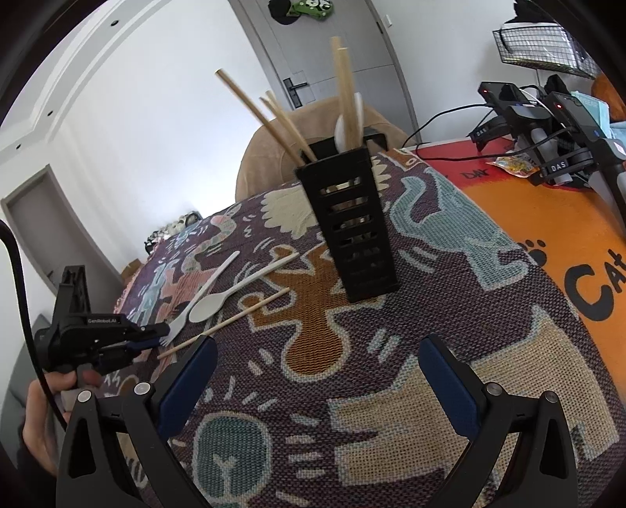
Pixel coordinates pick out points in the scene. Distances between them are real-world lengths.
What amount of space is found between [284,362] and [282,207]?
1.033ft

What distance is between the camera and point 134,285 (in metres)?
0.47

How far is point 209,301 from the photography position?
0.27 m

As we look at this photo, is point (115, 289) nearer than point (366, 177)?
No

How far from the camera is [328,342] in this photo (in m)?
0.19

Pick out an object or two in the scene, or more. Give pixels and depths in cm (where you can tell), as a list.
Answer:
- orange table (548, 219)
- black holder (348, 223): 16.3 cm

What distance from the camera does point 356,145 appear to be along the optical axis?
0.419 ft

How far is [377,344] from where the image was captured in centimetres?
16.7

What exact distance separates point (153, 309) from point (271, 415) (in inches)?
12.42

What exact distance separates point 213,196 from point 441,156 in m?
1.85

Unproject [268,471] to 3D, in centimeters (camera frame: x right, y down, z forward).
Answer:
(-3.2, 13.7, 11.7)

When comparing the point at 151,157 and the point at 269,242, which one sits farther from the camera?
the point at 151,157

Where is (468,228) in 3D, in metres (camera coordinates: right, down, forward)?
(0.158, -0.042, 0.214)

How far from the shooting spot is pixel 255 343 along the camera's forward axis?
21.2 cm

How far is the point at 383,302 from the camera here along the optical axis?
0.641 ft

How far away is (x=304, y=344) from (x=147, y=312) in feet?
1.07

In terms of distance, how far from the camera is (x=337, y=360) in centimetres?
17.1

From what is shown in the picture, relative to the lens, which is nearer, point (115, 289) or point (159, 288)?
point (159, 288)
